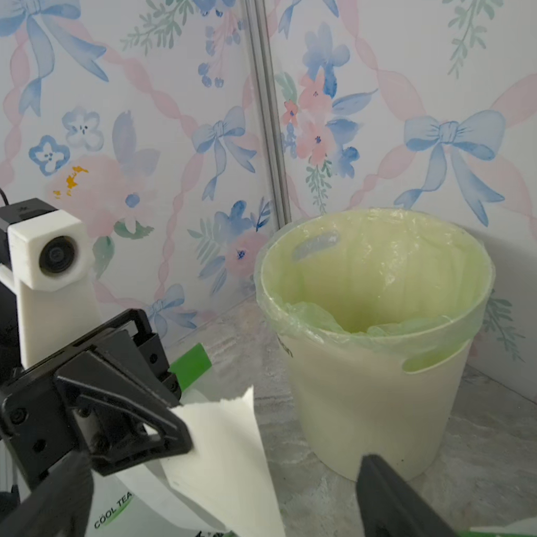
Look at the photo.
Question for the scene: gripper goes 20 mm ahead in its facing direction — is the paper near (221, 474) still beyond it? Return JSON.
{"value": true}
